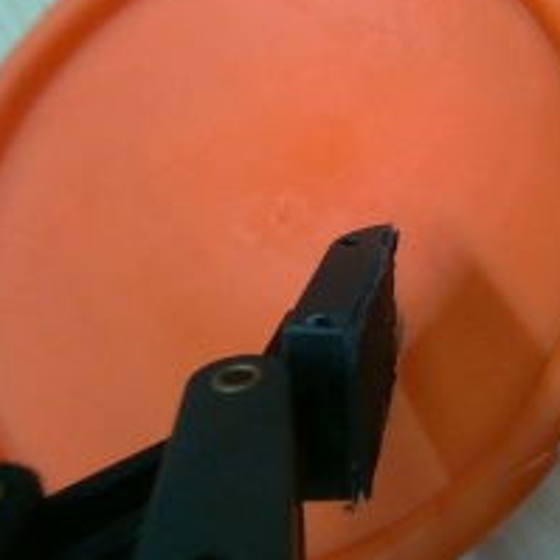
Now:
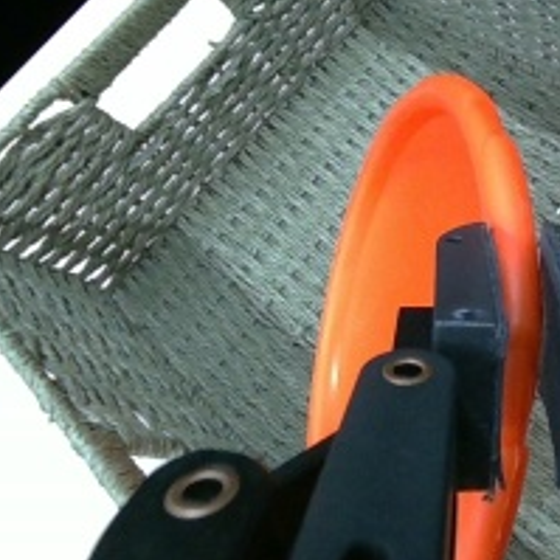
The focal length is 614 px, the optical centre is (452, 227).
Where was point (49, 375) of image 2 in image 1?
out of view
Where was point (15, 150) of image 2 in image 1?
out of view
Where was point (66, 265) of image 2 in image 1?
out of view
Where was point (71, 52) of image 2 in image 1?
out of view
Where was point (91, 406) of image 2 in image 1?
out of view
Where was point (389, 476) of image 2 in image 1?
on the gripper
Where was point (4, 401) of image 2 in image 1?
out of view
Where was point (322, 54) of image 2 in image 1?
out of view
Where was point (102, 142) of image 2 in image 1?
out of view
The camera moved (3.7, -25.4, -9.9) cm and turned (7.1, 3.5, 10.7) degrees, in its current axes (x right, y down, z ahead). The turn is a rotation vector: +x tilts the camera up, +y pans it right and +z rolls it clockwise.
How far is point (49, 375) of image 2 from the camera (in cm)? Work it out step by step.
In image 1: out of view, so can't triangulate
Depth ≈ 22.3 cm
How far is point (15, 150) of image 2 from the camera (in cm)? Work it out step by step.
In image 1: out of view, so can't triangulate
Depth ≈ 27.7 cm
